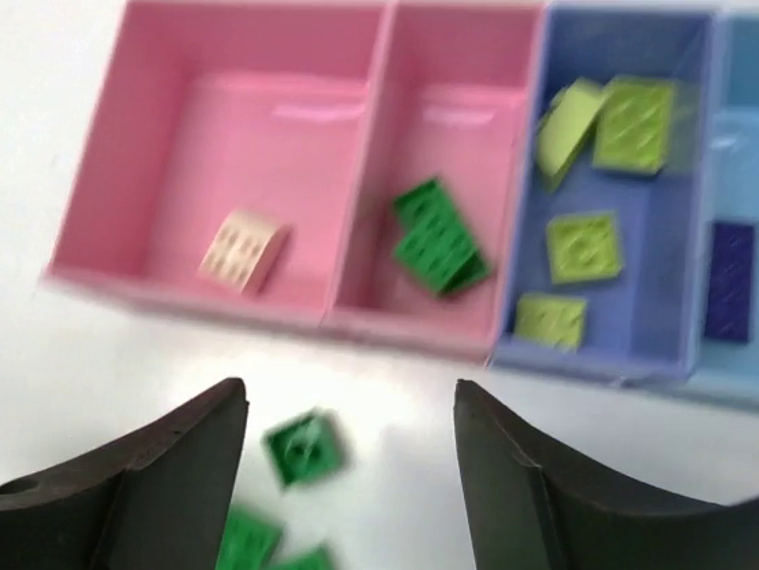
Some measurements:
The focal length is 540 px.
How far does the purple brick at pixel (732, 280) sit to either side of the jaws? Answer in cm. Number only. Positive means left.
-18.6
How far is the light blue tray at pixel (755, 164) in front of your fingers, counting only the direction they point? Answer in cm. Number only.
16.9
Tell me the along-axis distance from the gripper's tips to the purple brick at pixel (732, 280). Answer in cm. Number only.
10.8
does the gripper need to shift left to line up with the cream brick at pixel (244, 252)
(yes/no)
yes
The cream brick at pixel (244, 252) — how far ahead of the fingertips along the approach axis? Answer in cm. Number only.
14.3
What's the left-right separation from the fingertips to the light blue tray at pixel (755, 164)? Answer in cm. Number only. Count left as positive.
-21.1
